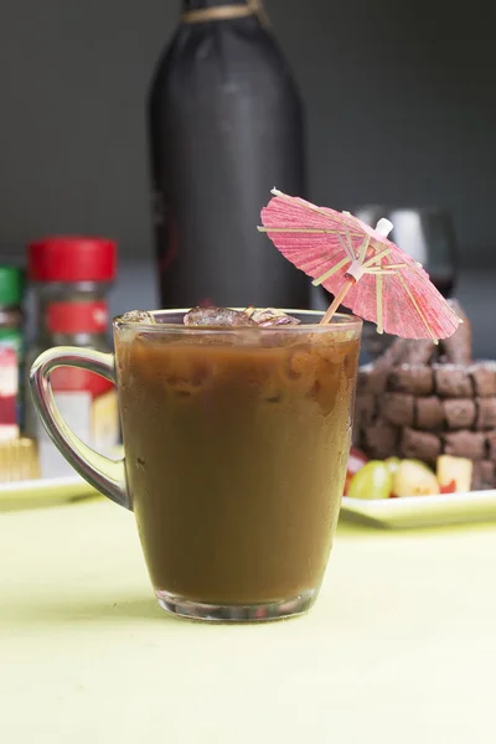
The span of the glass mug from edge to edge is 7.9 cm.
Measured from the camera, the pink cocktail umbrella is 56.8 cm away.
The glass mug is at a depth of 56.2 cm.
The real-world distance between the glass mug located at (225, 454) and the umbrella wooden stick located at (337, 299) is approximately 5.8 cm.
